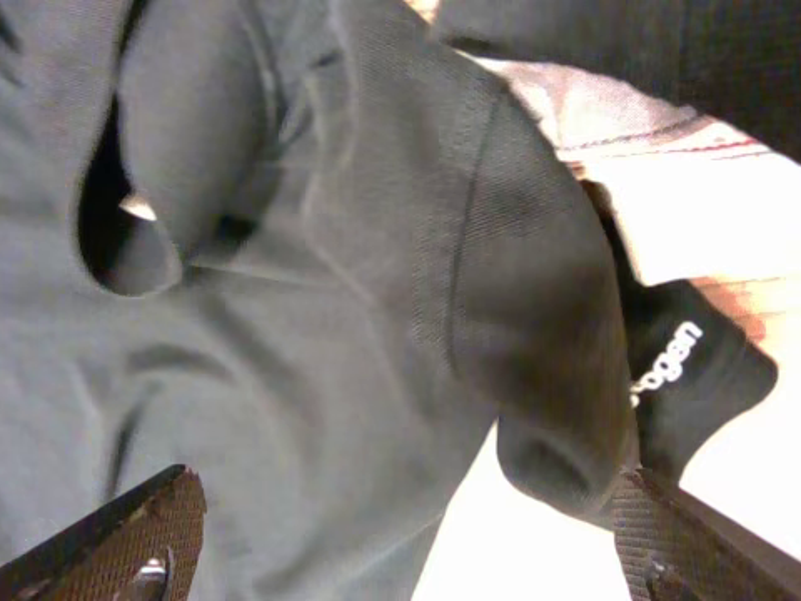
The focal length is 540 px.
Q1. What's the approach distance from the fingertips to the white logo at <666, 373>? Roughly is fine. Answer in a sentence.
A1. Moving straight along its axis, the tool tip reaches the level of the white logo at <666, 373> after 9 centimeters.

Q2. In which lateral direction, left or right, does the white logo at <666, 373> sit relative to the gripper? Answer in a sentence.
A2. The side of the gripper that the white logo at <666, 373> is on is the right.

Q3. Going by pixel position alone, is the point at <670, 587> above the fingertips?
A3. No.

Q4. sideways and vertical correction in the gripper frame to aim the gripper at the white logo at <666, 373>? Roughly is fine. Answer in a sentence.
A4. To center the white logo at <666, 373> on the tool axis, the gripper moves 9 centimeters right and 3 centimeters down.

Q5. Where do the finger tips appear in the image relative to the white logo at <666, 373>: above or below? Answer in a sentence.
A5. In the image, the finger tips are below the white logo at <666, 373>.

